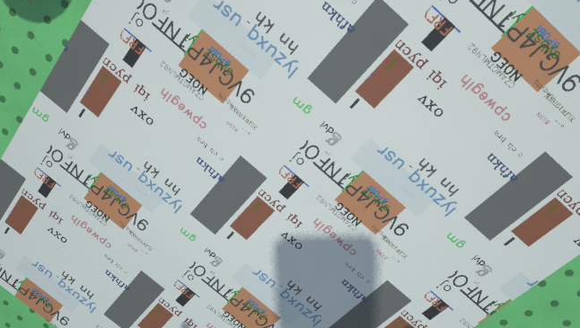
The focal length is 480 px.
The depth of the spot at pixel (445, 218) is 0.19 m.
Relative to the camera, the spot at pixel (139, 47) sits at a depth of 0.19 m.
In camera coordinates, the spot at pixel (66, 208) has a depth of 0.23 m.
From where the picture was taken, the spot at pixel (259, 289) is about 0.23 m away.
